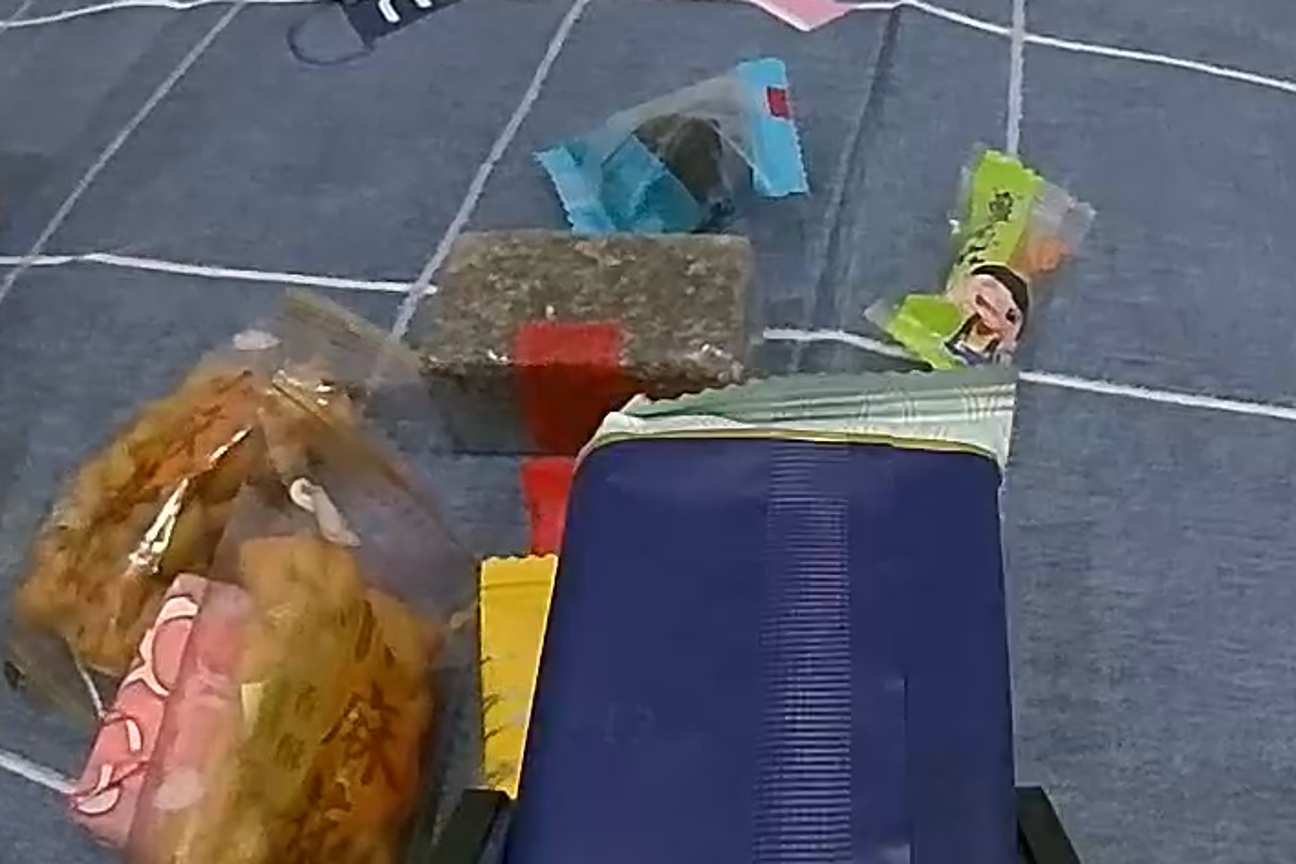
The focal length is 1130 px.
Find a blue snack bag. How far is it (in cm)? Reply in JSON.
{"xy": [711, 147], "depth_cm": 22.7}
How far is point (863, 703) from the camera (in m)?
0.11
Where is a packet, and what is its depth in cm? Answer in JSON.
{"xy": [1015, 222], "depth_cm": 22.6}
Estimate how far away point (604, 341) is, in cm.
19.2
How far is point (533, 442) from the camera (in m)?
0.20
